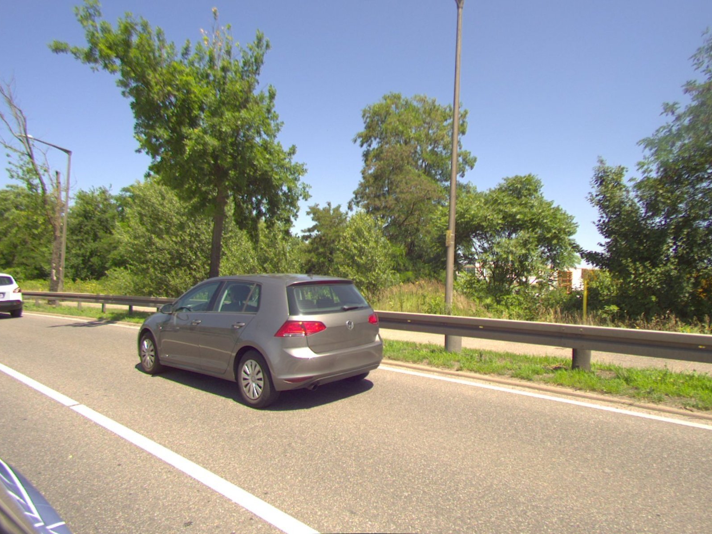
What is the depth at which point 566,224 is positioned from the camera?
15.4 m

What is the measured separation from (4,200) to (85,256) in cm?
1515

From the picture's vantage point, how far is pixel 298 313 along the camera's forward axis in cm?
446

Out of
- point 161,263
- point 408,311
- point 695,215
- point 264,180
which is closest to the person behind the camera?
point 408,311

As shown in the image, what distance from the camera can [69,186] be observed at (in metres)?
26.9

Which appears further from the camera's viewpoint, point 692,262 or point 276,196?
point 276,196

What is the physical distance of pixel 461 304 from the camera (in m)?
12.0

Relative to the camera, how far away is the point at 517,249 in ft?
48.5

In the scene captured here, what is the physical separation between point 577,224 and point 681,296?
7.85m

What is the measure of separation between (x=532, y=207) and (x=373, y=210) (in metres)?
12.1

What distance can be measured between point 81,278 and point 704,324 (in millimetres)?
46724

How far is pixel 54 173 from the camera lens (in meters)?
20.9

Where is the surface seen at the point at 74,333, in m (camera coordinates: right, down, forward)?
(-7.28, 1.68, 11.77)

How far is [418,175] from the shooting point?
2600 cm

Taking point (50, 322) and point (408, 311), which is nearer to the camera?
point (408, 311)

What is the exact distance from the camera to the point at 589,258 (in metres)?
9.80

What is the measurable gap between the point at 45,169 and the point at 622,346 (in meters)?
27.1

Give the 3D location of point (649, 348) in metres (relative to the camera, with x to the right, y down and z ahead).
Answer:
(3.39, 0.91, 5.01)

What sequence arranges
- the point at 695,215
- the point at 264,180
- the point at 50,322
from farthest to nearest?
the point at 50,322, the point at 264,180, the point at 695,215

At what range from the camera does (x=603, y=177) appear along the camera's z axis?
380 inches

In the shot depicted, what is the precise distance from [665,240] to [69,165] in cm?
3000

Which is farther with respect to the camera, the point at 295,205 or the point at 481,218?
the point at 481,218

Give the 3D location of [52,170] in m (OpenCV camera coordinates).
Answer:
(-15.42, -4.80, 23.18)
